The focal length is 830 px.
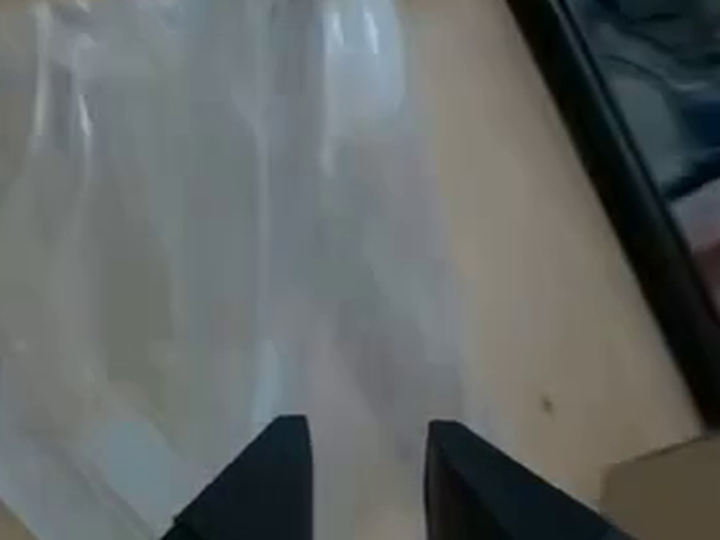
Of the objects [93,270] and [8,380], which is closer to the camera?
[8,380]

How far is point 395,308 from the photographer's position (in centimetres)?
27.5

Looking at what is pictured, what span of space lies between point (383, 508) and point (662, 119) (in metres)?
2.115

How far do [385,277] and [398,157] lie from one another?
55 millimetres

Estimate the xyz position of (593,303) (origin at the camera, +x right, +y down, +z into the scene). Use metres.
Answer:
(0.093, 0.014, 0.347)

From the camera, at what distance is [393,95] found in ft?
1.069

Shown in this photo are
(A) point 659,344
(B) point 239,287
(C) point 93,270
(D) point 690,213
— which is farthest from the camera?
(D) point 690,213

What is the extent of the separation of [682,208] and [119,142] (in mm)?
844

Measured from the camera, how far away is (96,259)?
214 mm

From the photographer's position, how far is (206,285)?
0.763 feet

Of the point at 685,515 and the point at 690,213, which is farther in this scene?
the point at 690,213

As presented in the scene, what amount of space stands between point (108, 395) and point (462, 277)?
0.477 ft

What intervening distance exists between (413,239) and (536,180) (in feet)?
0.293

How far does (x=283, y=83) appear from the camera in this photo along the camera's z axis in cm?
29.0

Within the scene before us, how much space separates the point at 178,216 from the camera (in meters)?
0.237

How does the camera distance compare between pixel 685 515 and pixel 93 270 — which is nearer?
pixel 93 270

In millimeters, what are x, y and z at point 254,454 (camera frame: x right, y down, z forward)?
(-12, 20, 90)

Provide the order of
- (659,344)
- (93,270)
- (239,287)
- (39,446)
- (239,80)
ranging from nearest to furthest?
(39,446)
(93,270)
(239,287)
(239,80)
(659,344)

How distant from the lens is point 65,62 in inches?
9.29

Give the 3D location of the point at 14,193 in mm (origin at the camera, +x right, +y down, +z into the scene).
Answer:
(-89, -20, 208)

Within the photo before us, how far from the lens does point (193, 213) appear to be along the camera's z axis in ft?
0.791

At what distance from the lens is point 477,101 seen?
361 millimetres

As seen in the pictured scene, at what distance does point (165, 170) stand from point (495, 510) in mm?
186
